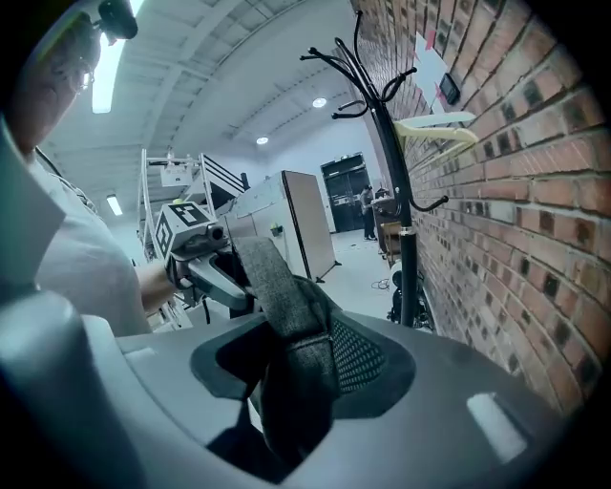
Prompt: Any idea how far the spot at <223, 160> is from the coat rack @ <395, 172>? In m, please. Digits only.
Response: 5.66

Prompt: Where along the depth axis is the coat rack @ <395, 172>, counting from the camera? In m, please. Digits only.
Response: 0.34

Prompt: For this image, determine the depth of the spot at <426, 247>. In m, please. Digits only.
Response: 1.12

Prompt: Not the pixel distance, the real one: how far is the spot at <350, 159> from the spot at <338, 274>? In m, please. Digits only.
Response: 4.43

